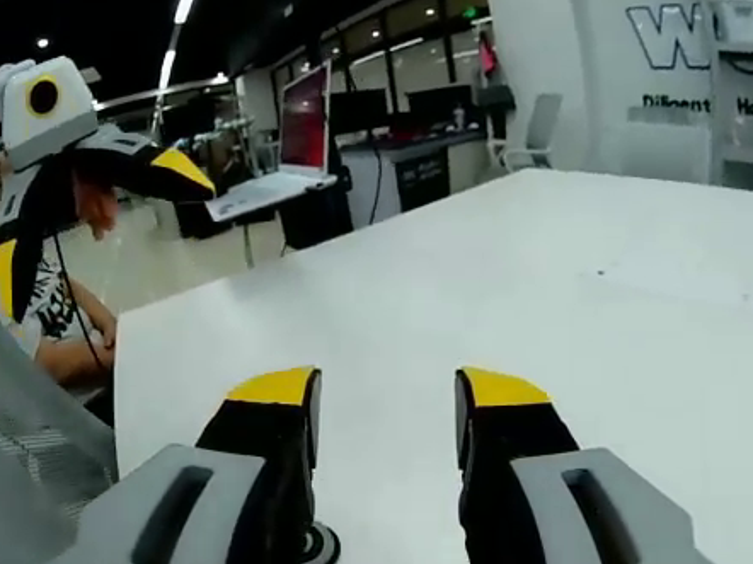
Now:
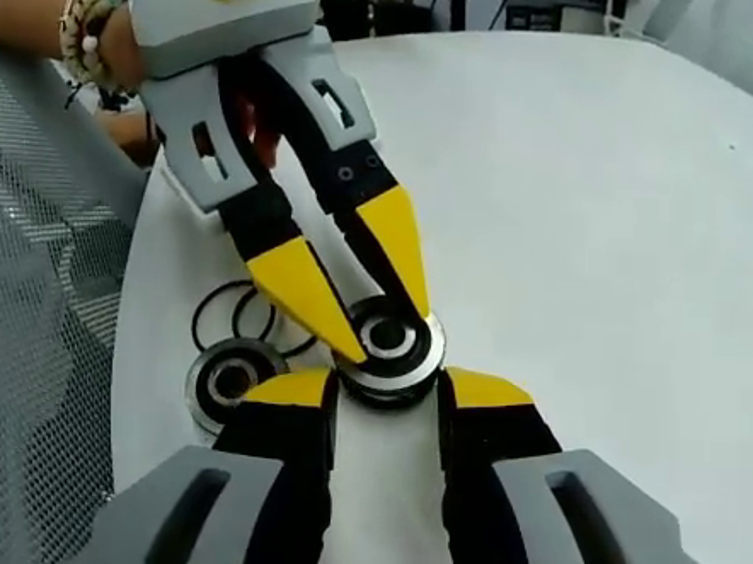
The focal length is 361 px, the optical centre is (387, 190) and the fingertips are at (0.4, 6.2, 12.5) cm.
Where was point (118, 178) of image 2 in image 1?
[88, 430]
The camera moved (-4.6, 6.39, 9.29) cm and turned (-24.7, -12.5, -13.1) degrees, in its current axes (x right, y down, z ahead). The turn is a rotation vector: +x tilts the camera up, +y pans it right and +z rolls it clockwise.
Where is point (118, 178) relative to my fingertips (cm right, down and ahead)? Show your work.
In image 1: (88, 430)
Lens distortion: too large to triangulate
Depth: about 22.4 cm
Right of the camera: about -21.0 cm
Down from the camera: about -1.0 cm
Offset = (right, down, depth) - fingertips = (-21.0, -1.0, 22.4) - (0.4, 6.2, 12.5) = (-21.4, -7.2, 9.9) cm
Between the fingers? no
